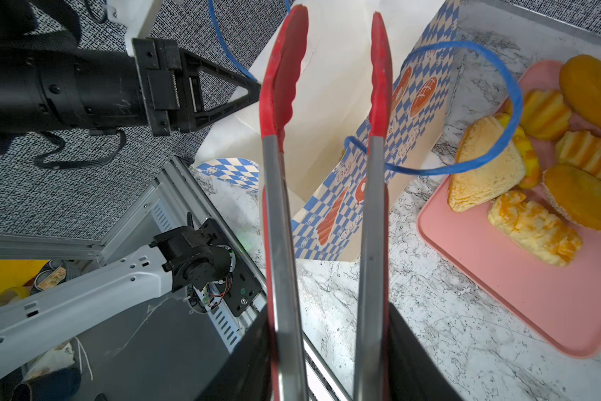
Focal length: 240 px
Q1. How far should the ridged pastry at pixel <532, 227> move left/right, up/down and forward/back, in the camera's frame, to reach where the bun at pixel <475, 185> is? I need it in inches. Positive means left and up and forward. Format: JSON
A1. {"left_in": 2.2, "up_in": 2.1, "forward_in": 1.6}

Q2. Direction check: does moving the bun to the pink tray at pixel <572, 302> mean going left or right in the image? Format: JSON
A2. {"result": "right"}

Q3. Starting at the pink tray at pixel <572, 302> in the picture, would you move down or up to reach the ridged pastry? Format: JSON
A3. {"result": "up"}

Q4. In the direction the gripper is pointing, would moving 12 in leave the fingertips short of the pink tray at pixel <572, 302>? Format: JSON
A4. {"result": false}

